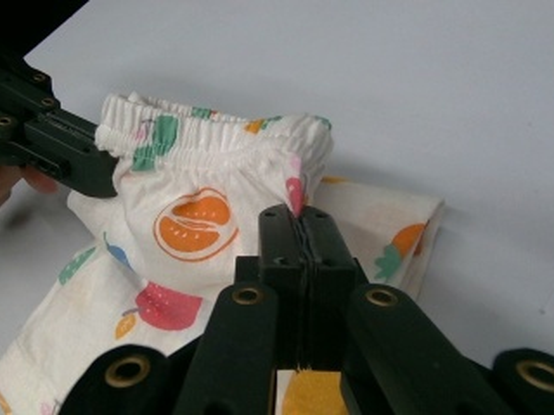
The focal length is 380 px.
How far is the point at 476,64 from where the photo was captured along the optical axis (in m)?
0.18

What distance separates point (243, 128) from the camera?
0.435 feet

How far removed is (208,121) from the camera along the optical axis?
0.14 m

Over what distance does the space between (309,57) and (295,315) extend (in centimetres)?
18.7

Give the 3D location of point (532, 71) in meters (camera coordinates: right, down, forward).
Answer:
(0.106, -0.056, 0.162)

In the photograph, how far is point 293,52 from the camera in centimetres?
23.6

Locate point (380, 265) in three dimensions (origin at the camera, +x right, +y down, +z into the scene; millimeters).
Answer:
(34, 19, 125)

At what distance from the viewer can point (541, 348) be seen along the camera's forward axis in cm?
10.7

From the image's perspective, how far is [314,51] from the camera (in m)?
0.23

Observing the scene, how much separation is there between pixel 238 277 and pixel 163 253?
4.8 cm

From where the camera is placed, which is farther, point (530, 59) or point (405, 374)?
point (530, 59)

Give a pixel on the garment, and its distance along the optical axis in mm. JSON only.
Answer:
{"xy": [189, 225], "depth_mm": 123}

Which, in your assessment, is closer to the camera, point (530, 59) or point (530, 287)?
point (530, 287)

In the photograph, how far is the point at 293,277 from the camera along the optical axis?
0.08 metres

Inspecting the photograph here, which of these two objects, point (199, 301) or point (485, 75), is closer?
point (199, 301)

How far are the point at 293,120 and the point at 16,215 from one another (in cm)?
23.2

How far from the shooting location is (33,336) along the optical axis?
175mm

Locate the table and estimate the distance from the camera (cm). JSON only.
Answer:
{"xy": [450, 85], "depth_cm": 17.4}

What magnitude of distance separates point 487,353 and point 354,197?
0.06 metres
